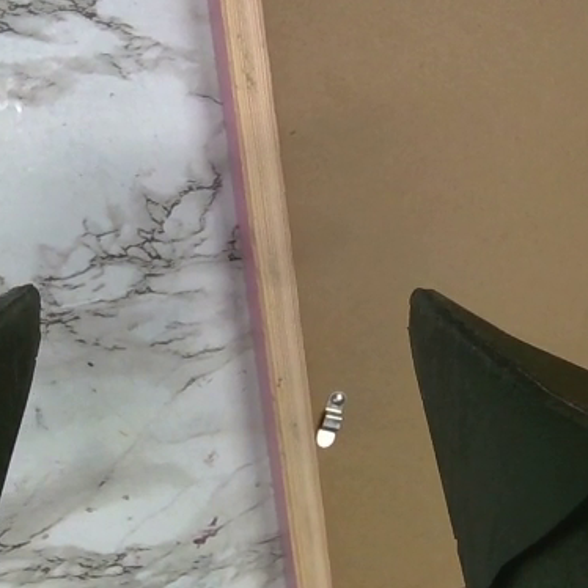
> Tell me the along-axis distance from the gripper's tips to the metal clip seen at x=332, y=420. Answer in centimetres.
2.1 cm
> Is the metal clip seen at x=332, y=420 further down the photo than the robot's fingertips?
Yes
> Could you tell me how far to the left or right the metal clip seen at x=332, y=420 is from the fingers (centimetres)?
Right: 4.0 cm
